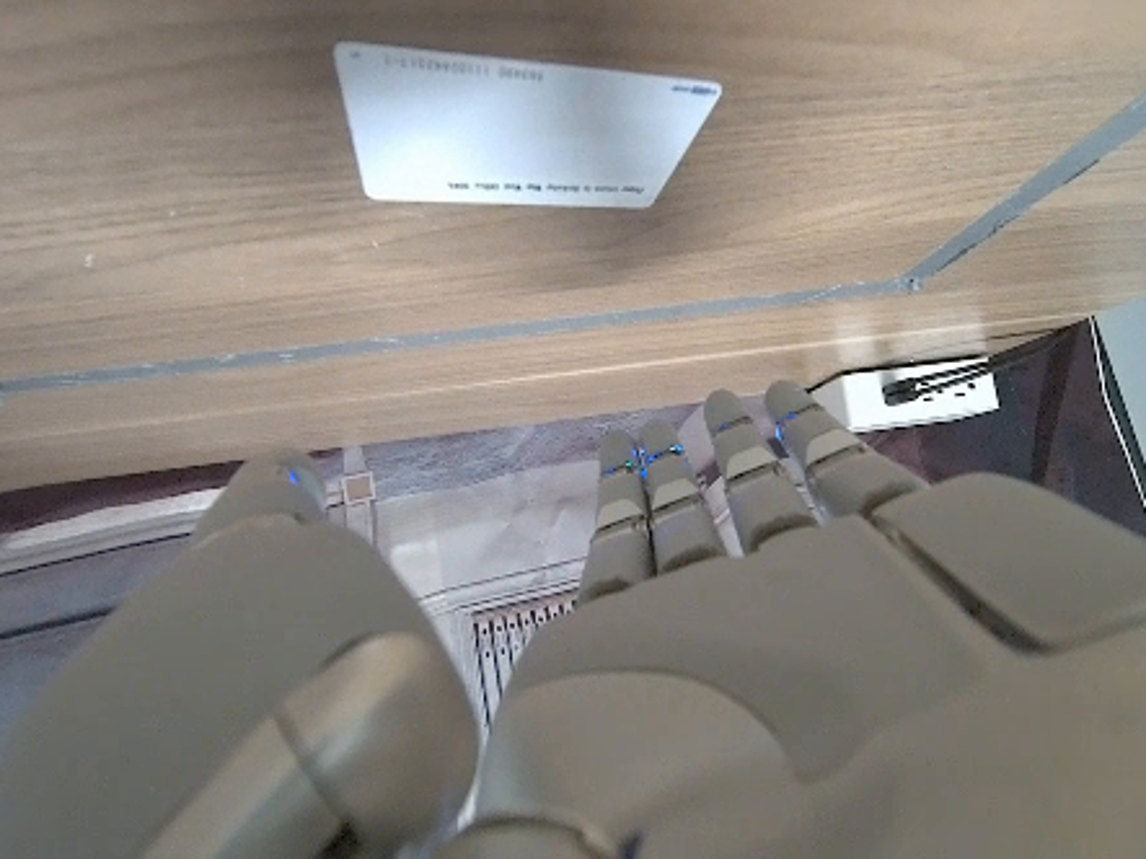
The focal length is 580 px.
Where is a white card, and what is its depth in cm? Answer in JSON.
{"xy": [479, 130], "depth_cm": 13.9}
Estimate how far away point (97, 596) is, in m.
0.49
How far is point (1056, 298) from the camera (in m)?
0.38
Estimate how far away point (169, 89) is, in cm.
11.4
